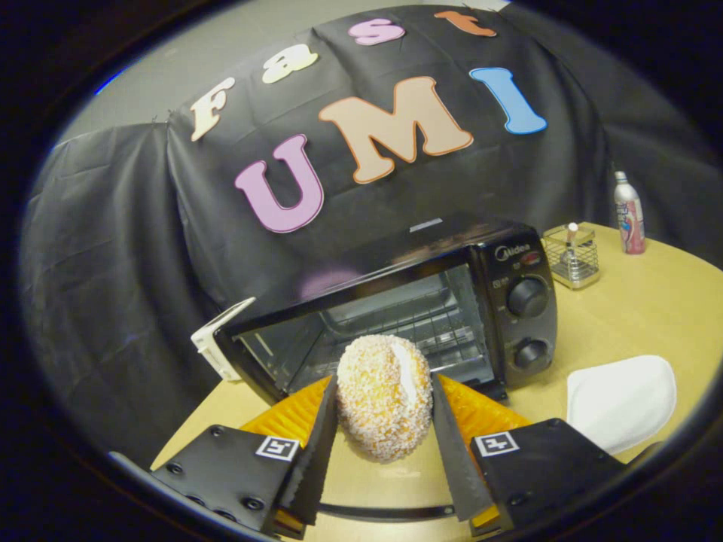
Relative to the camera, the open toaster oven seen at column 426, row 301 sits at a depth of 41.9 cm.
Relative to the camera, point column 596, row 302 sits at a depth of 25.8 cm.
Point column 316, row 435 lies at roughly 7.4 cm from the camera.
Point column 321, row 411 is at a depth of 9.4 cm.
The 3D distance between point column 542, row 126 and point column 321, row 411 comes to 86.8 cm.
